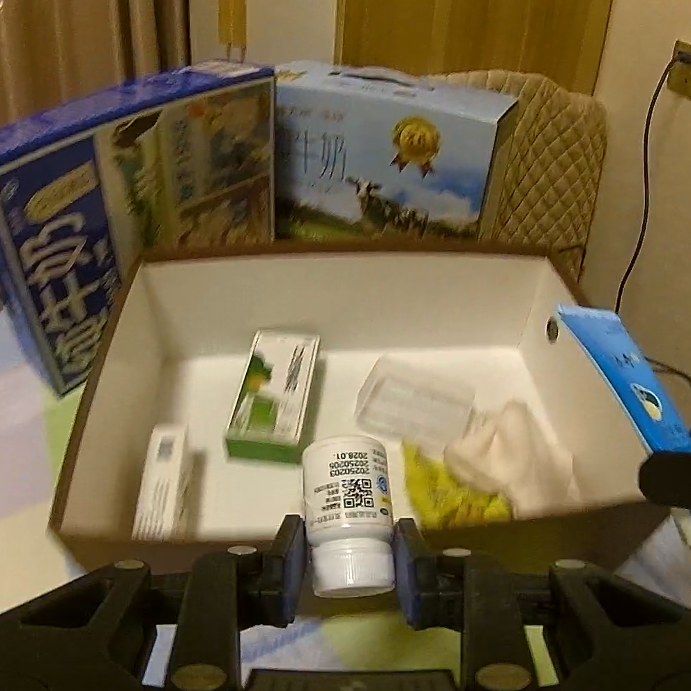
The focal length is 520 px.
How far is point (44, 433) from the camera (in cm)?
39.0
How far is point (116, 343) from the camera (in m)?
0.32
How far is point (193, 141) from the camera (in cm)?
38.3
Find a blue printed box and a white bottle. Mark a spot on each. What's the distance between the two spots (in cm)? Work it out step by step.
Blue printed box: pixel (161, 160), depth ~ 36.9 cm
White bottle: pixel (347, 500), depth ~ 14.5 cm
Gap in the image plane ~ 27.1 cm
Depth gap = 36.9 - 14.5 = 22.4 cm
Distance = sqrt(gap in the image plane**2 + depth gap**2) = sqrt(27.1**2 + 22.4**2) = 35.2 cm
